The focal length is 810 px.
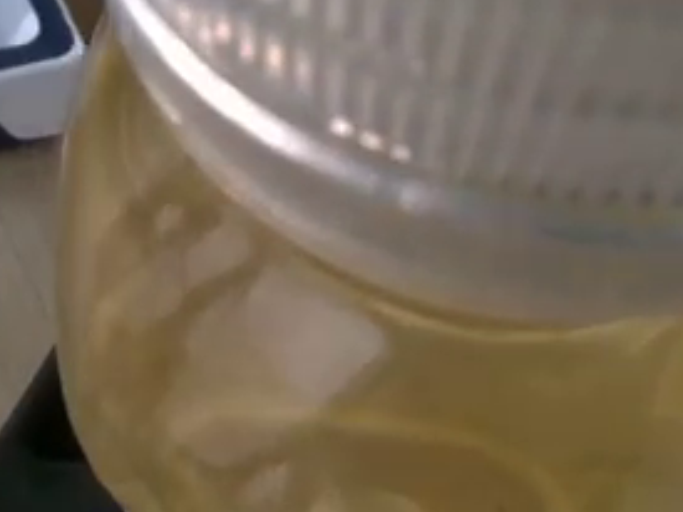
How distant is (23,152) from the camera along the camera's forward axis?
0.405m

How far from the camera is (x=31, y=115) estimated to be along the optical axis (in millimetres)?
381

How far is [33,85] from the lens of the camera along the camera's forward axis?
365 mm

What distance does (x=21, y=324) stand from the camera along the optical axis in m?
0.367

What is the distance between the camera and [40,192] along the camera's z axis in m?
0.400
